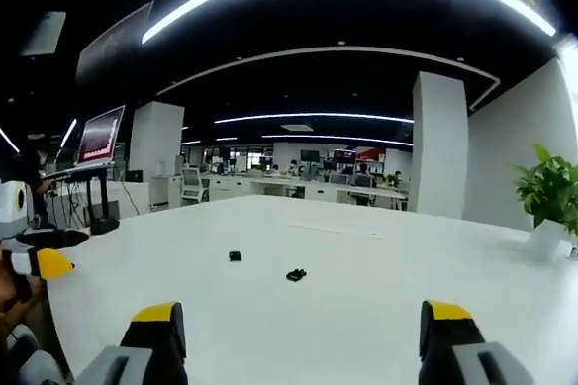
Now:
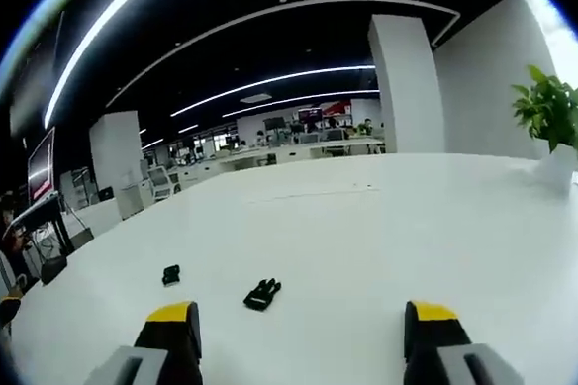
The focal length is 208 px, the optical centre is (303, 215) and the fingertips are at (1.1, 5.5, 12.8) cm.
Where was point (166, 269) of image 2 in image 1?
[230, 252]
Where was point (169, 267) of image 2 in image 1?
[232, 252]
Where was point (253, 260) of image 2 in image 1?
[290, 259]
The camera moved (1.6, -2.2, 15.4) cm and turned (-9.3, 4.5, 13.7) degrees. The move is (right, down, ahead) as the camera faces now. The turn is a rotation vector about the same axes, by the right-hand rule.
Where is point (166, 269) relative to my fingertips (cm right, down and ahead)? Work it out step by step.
In image 1: (230, 252)
Lens distortion: too large to triangulate
Depth ≈ 20.5 cm
Right of the camera ≈ -16.4 cm
Down from the camera ≈ 6.6 cm
From the fingertips = (right, down, depth) - fingertips = (-16.4, 6.6, 20.5) - (1.1, 5.5, 12.8) = (-17.5, 1.1, 7.7) cm
Between the fingers? no
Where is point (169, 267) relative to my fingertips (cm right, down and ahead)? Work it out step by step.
In image 1: (232, 252)
Lens distortion: too large to triangulate
Depth ≈ 21.0 cm
Right of the camera ≈ -16.3 cm
Down from the camera ≈ 6.4 cm
From the fingertips = (right, down, depth) - fingertips = (-16.3, 6.4, 21.0) - (1.1, 5.5, 12.8) = (-17.4, 0.9, 8.2) cm
Between the fingers? no
